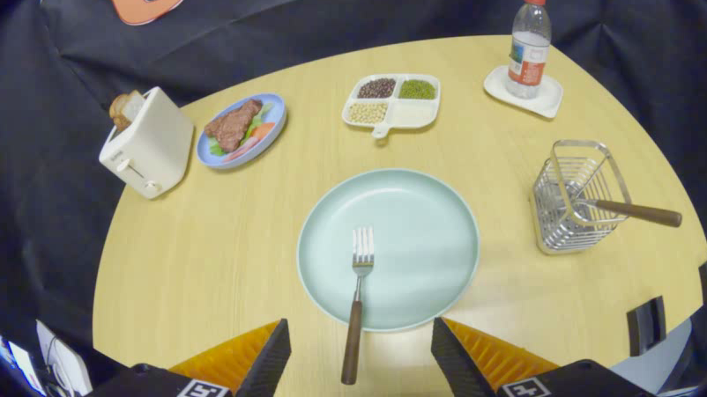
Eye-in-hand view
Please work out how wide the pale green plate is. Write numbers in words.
Twenty centimetres.
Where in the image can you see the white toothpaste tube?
Not found.
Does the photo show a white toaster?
Yes.
